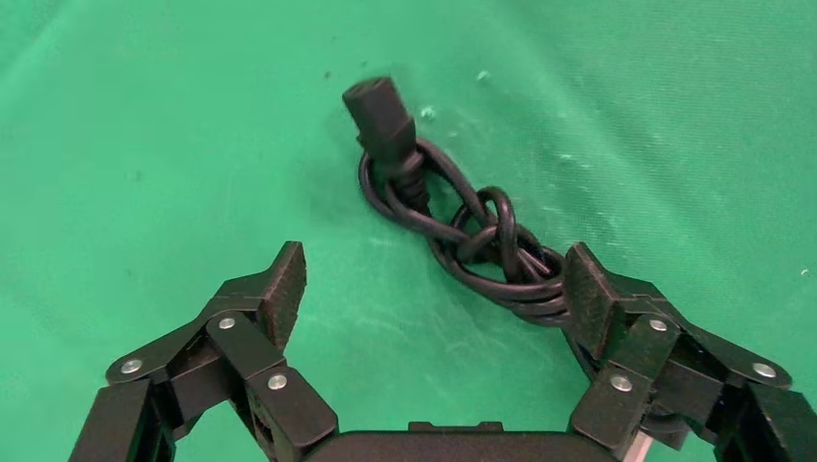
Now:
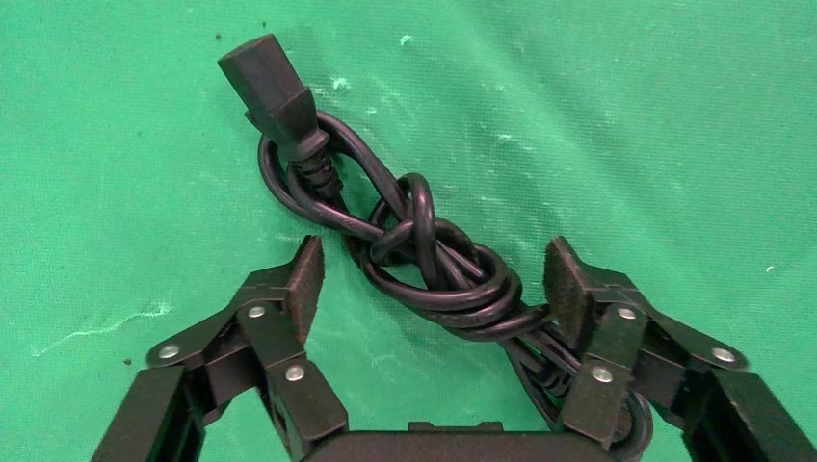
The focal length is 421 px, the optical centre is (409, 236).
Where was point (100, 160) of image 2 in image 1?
[228, 176]
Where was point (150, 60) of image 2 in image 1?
[272, 94]
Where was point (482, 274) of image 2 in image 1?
[549, 272]
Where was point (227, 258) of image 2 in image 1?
[328, 258]
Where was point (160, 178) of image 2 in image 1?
[275, 191]
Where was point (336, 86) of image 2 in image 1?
[423, 114]
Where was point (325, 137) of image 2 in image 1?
[421, 157]
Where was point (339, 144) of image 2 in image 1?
[429, 163]
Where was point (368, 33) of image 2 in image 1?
[451, 69]
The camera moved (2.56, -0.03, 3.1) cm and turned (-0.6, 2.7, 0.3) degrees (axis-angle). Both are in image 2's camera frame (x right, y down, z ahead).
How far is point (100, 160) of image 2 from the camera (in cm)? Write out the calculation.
Same point in image 1: (228, 176)
Lens distortion: small
With the camera's turn undone = (228, 176) rotated by (0.6, -2.7, -0.3) degrees = (203, 171)
Shift in x = 203 - 100 = 103 px
Pixels from centre = 203 - 409 = -206 px
Depth = (focal length * move right - pixels from centre * move ahead) / shift = (421 * 2.56 - (-206) * 3.1) / 103 = (1077.76 - (-638.6)) / 103 = 1716.36 / 103 = 16.7 cm
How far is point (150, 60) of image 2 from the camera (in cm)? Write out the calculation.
Same point in image 1: (272, 94)
Lens distortion: small
With the camera's turn undone = (272, 94) rotated by (0.6, -2.7, -0.3) degrees = (248, 87)
Shift in x = 248 - 150 = 98 px
Pixels from centre = 248 - 409 = -161 px
Depth = (focal length * move right - pixels from centre * move ahead) / shift = (421 * 2.56 - (-161) * 3.1) / 98 = (1077.76 - (-499.1)) / 98 = 1576.86 / 98 = 16.1 cm
